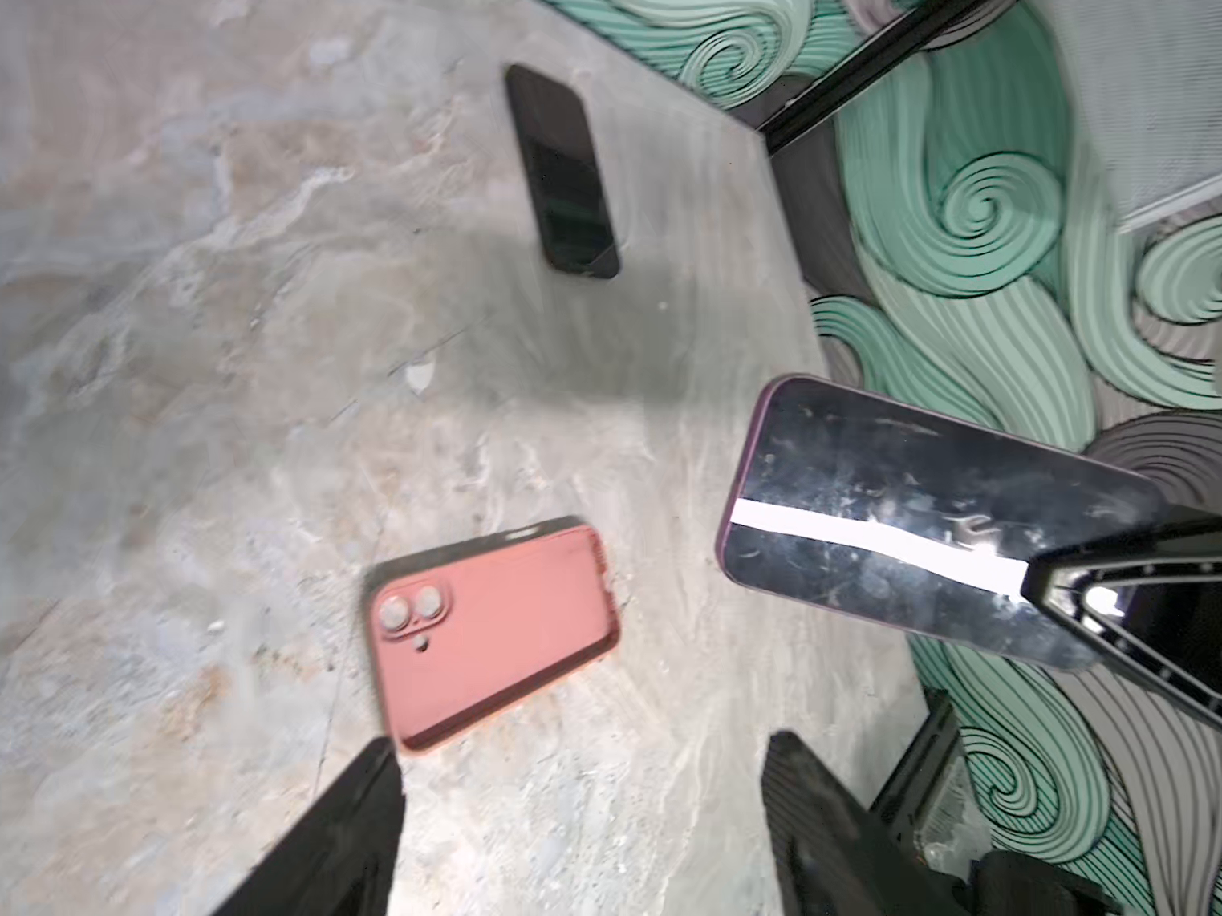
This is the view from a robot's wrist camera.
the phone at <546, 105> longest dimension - 15 cm
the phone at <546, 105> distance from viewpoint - 41 cm
